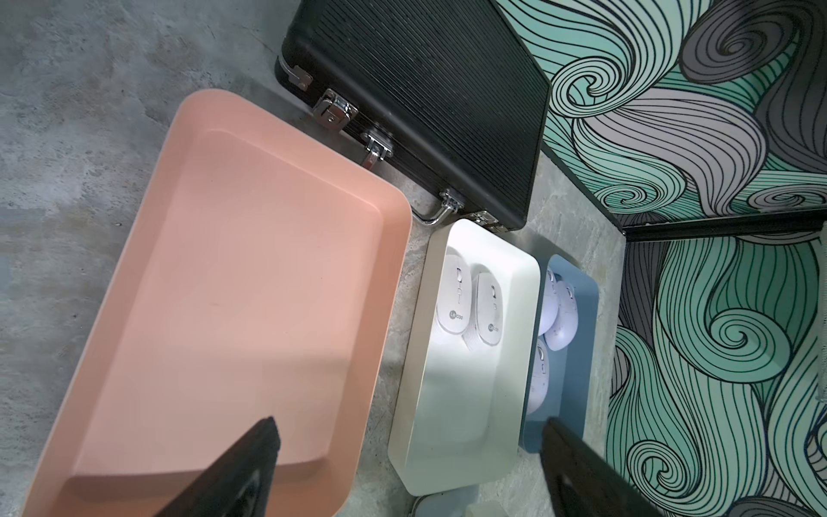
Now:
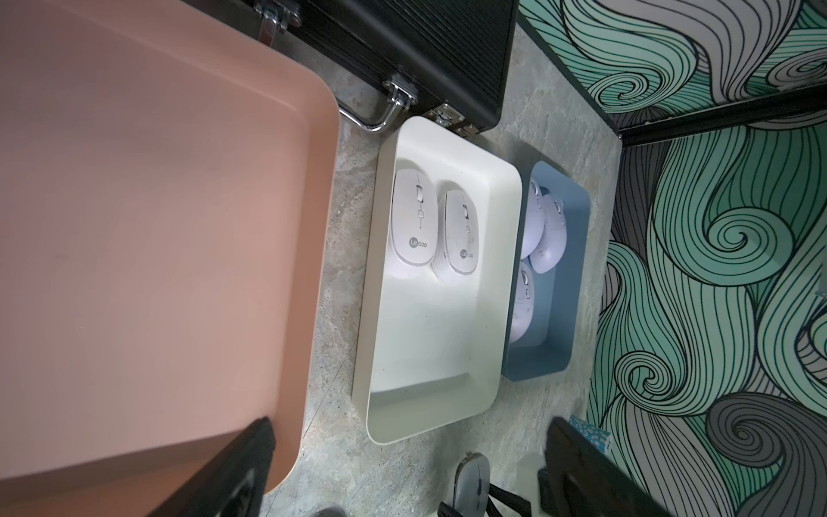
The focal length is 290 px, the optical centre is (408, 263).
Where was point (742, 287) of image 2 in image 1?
[747, 385]
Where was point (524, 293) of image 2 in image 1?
[540, 367]
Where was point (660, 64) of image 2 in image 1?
[655, 182]
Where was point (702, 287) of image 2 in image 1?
[709, 381]
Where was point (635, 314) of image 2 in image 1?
[646, 401]
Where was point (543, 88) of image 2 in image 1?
[557, 193]
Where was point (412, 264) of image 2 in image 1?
[450, 332]
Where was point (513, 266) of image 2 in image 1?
[531, 343]
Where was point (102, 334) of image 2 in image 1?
[225, 365]
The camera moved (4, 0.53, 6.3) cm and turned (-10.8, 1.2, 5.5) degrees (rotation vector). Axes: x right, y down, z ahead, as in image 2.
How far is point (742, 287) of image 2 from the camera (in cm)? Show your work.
In image 1: (747, 385)
Lens distortion: small, but non-square pixels can throw off triangulation
Depth ~ 52.6 cm
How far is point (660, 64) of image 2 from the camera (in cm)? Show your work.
In image 1: (655, 182)
Lens distortion: small, but non-square pixels can throw off triangulation
Depth ~ 48.6 cm
